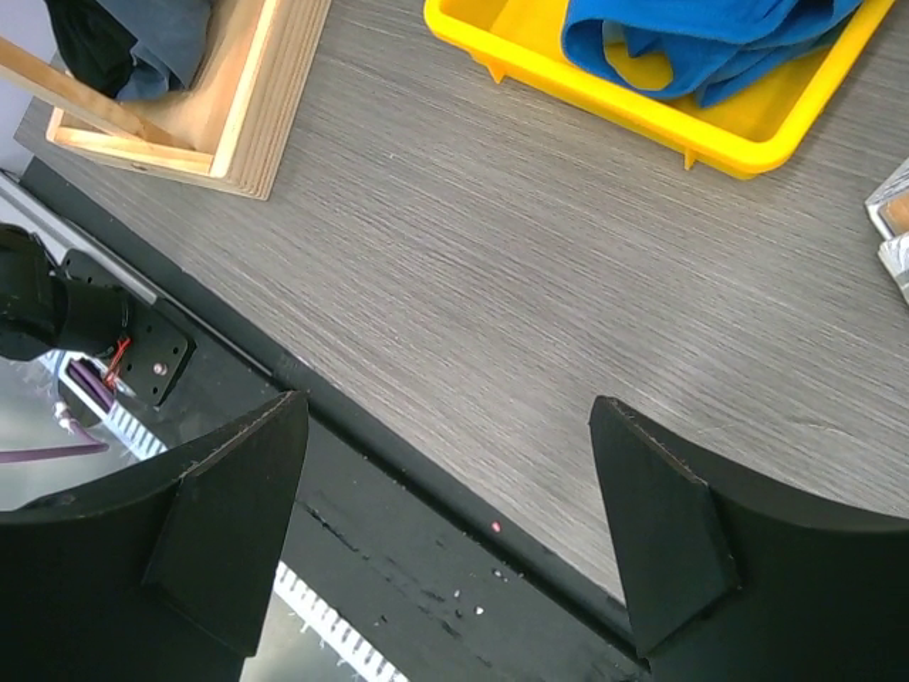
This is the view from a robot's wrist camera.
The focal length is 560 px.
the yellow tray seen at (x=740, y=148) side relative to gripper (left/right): right
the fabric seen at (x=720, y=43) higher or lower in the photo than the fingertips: higher
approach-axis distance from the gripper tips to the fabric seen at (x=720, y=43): 23.5 centimetres
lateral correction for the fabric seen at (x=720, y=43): right by 14.5 centimetres
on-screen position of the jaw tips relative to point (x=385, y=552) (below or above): above
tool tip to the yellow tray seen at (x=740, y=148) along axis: 17.4 centimetres
